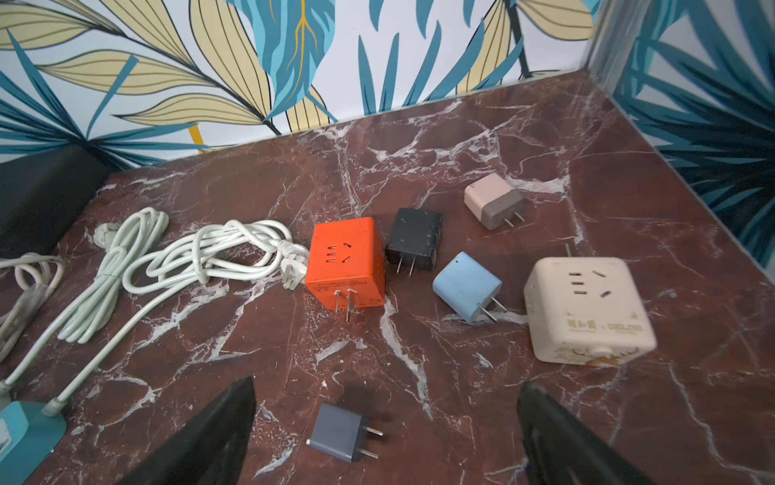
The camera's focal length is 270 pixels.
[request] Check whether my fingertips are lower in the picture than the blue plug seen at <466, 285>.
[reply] Yes.
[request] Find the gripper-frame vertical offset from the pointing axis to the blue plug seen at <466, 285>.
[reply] The up/down offset of the blue plug seen at <466, 285> from the tool axis, in the gripper frame, is 49 millimeters down.
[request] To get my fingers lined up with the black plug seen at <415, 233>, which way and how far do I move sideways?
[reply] Approximately 33 millimeters right.
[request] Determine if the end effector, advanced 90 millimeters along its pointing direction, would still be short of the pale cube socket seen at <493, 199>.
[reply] Yes
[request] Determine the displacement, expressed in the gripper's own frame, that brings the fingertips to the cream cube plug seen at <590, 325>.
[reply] In the end effector's own frame, reaching the cream cube plug seen at <590, 325> takes a move of 130 millimeters right, 33 millimeters down and 68 millimeters forward.
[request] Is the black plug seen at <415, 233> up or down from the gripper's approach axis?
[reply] In gripper coordinates, pointing straight at the black plug seen at <415, 233> requires the gripper to move down.
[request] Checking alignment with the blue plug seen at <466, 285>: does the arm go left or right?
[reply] Right, I think.
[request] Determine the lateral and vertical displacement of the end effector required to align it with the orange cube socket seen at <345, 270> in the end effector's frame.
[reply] The in-plane displacement from the gripper axis to the orange cube socket seen at <345, 270> amounts to 31 millimeters left and 35 millimeters down.
